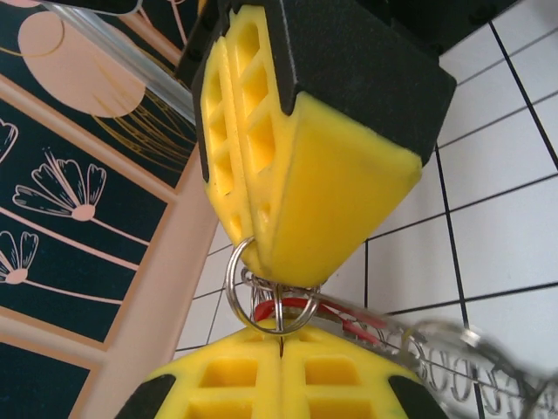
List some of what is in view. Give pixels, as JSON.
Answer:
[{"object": "key", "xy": [301, 306]}]

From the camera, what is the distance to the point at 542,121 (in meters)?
0.338

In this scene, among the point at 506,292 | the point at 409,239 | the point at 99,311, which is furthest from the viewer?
the point at 99,311

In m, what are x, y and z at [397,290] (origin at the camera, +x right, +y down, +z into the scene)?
(0.124, 0.081, 0.355)

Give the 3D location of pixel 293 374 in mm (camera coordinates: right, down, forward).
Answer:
(3, 31, 64)

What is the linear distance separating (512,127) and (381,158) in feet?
1.237

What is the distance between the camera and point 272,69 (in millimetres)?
69

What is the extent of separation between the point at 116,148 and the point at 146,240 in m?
0.205

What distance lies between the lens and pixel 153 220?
28.58 inches

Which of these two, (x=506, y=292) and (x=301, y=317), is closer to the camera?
(x=301, y=317)

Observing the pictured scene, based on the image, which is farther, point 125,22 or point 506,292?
point 125,22

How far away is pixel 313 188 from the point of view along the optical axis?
0.224ft

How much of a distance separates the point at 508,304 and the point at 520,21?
0.375m

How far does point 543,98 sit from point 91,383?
0.721m

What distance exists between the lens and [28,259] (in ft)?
1.793

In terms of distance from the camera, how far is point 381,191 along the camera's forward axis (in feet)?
0.239

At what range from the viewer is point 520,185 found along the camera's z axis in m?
0.319

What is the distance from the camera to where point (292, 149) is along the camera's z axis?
0.064m
